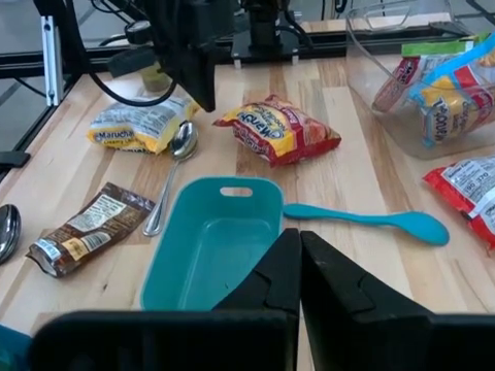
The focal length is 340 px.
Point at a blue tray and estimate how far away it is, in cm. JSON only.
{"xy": [222, 232], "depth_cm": 36.3}
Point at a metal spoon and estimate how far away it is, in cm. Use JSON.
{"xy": [183, 143], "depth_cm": 45.3}
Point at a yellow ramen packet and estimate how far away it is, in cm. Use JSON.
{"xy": [135, 129], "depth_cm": 44.6}
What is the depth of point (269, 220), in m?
0.360
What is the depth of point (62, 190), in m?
0.430
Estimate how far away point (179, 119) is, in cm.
47.0
